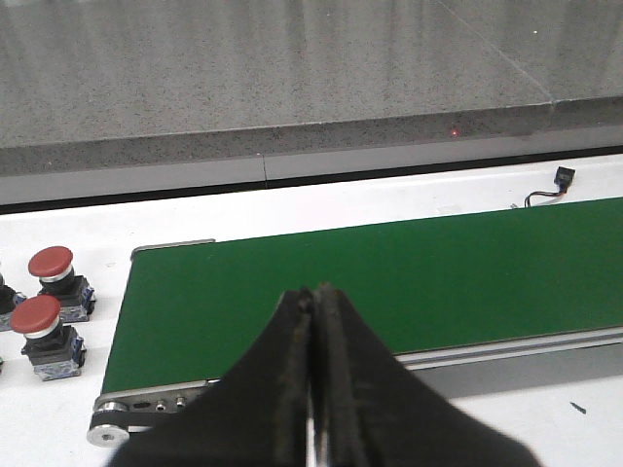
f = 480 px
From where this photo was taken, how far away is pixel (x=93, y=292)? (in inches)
Around 20.1 in.

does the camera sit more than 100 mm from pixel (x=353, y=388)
No.

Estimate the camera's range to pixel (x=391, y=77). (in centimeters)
Around 68.9 cm.

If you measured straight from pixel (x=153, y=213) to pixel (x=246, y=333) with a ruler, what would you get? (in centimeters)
Around 29.2 cm.

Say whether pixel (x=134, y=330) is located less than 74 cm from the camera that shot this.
Yes.

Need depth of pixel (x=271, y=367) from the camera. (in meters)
Around 0.076 m.

